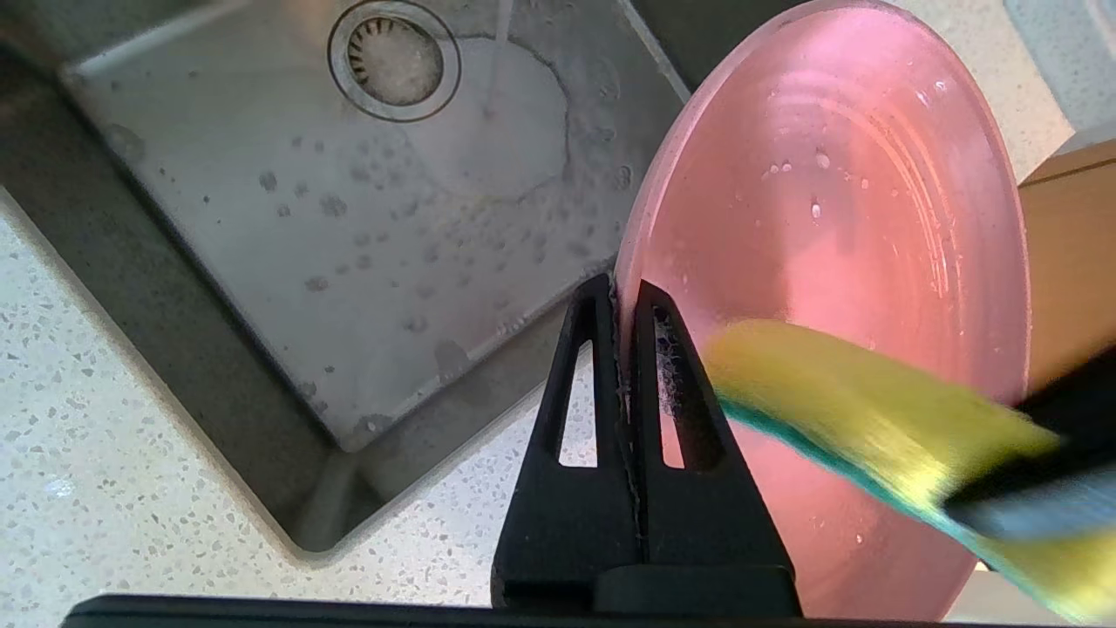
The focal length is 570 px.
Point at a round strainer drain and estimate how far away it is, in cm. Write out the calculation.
Location: (393, 46)
Opposite edges: (330, 61), (459, 61)
Size in the image = 459 − 330 = 129 px
Actual size ≈ 11.2 cm
Distance from the camera = focal length × actual size / size in the image = 570 × 11.2 / 129 = 49.5 cm
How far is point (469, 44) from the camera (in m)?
0.528
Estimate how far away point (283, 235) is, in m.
0.463
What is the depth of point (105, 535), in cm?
24.6
